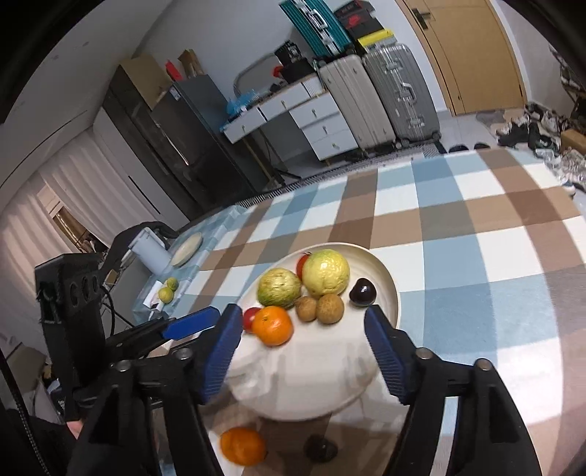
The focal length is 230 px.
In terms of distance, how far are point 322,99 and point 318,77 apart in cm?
19.4

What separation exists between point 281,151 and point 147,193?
2290 mm

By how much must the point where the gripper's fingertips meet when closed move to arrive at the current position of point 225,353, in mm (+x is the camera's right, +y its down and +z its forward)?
(-34, 6, -45)

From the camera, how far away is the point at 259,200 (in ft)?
7.127

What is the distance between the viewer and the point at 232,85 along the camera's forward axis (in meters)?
1.901

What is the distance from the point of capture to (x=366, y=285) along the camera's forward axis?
206mm

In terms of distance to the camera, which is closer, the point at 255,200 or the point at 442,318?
the point at 442,318

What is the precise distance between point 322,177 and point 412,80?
1.124 metres

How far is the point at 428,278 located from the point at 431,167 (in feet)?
0.739

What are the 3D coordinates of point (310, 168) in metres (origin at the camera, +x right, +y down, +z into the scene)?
(0.074, -0.835, 2.115)

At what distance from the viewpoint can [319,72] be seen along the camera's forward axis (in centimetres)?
125.0

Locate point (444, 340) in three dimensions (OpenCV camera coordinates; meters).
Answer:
(0.118, 0.073, 0.151)

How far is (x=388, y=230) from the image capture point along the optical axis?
0.904ft

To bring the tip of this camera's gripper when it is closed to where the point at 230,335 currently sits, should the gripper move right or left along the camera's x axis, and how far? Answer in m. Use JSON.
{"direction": "left", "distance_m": 0.034}

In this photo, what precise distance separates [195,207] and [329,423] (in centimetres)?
324.3

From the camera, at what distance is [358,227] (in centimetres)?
31.0

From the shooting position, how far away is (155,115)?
1752 millimetres

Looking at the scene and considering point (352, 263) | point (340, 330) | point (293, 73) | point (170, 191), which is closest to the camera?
point (340, 330)

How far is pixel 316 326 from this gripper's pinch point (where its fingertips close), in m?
0.106

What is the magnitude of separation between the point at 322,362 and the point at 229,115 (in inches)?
101.26

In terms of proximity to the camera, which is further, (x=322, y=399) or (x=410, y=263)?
(x=410, y=263)

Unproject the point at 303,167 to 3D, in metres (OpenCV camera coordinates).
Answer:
(0.002, -0.900, 2.247)

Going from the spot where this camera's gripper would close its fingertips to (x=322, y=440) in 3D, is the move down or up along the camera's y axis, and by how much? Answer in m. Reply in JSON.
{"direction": "down", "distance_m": 0.105}

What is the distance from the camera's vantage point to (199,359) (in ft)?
0.231

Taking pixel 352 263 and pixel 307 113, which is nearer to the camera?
pixel 352 263

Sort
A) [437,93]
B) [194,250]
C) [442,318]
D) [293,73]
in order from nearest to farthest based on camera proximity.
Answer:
[442,318] < [194,250] < [293,73] < [437,93]

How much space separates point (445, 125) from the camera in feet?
5.011
